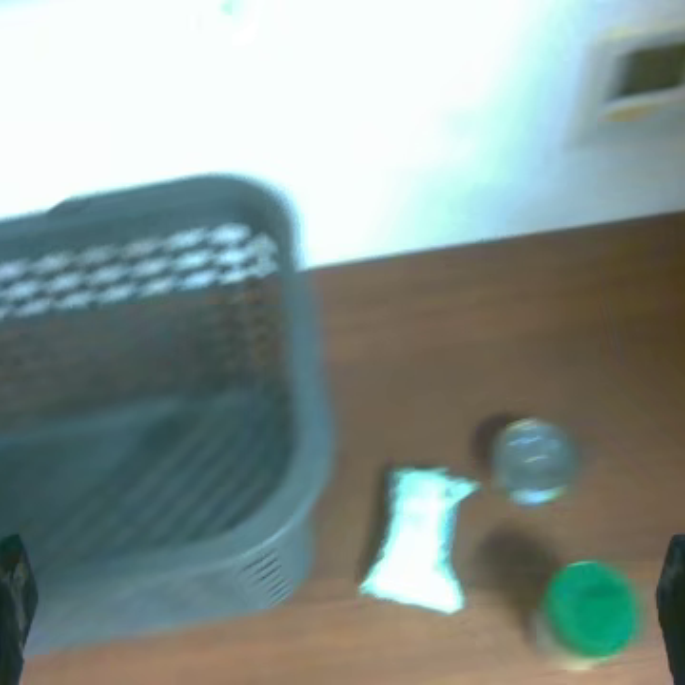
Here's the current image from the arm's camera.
The fingertips will meet the green-capped bottle at pixel (588, 609) after a gripper-frame move of 177 millimetres right, 299 millimetres down and 261 millimetres forward.
